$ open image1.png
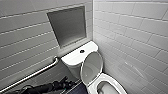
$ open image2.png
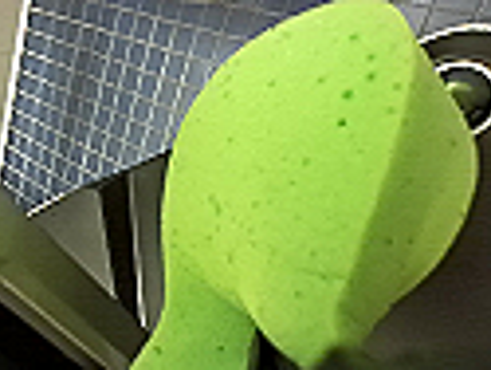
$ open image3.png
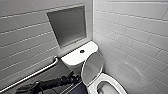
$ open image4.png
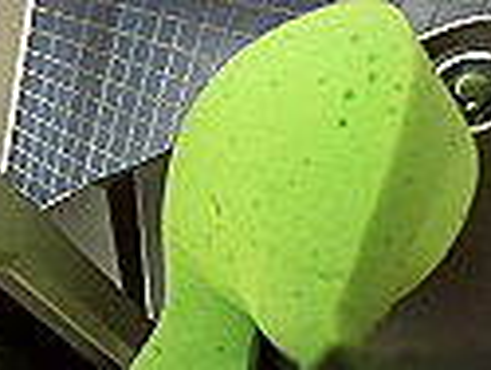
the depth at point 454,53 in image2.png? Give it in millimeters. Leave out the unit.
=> 241
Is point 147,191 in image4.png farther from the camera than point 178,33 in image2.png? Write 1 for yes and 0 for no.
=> 0
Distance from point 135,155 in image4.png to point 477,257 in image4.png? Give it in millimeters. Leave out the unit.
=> 642
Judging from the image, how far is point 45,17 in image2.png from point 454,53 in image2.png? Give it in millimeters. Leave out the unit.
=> 908
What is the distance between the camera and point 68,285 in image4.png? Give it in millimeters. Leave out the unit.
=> 166
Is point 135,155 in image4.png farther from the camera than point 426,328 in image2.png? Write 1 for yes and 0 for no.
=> 1
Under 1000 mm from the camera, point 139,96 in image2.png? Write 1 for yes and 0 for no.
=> 1
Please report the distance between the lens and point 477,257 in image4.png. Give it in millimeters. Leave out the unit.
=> 237
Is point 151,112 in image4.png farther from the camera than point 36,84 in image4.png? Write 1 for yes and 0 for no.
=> 0
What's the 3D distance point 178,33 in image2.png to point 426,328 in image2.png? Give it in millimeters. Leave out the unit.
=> 625
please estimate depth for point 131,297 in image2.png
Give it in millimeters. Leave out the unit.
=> 399
